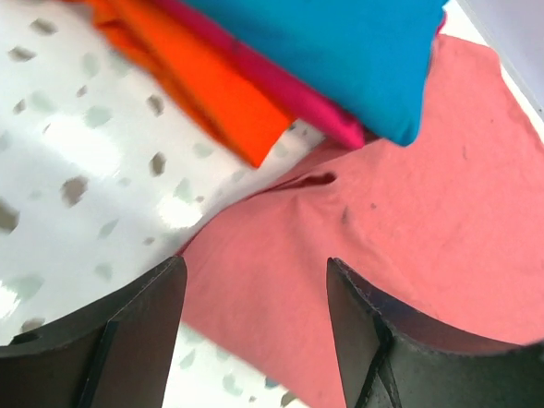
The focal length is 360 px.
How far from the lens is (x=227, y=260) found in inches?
9.64

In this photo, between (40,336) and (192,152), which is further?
(192,152)

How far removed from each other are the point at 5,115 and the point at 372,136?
0.22 meters

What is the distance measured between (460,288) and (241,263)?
8.99 inches

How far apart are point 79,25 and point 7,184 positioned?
10.0 cm

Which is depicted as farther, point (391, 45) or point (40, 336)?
point (391, 45)

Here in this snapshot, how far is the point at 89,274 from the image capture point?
213 mm

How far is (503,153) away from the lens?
371mm

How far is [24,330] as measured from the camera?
200 millimetres

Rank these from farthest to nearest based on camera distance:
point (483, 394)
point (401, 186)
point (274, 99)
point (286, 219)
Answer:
point (401, 186), point (286, 219), point (274, 99), point (483, 394)

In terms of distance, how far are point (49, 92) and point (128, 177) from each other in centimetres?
6.4

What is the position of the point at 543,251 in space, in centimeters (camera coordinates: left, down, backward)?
(-30.8, 5.4, -40.1)

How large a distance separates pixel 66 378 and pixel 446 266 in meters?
0.34

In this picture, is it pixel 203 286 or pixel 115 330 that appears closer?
pixel 115 330

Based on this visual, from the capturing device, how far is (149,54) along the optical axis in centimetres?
21.0

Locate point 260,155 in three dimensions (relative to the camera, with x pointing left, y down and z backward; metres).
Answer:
(0.007, -0.032, -0.240)

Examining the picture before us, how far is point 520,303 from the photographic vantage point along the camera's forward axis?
0.38 m

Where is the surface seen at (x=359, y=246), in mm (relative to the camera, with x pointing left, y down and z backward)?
(-72, 34, -293)

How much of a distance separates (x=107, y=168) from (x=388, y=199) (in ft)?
0.72

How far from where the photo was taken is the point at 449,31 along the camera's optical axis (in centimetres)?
33.9

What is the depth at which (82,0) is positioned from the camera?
0.630 ft

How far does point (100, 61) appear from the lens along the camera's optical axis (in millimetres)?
215

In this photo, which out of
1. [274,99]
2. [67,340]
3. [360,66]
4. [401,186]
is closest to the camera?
[67,340]
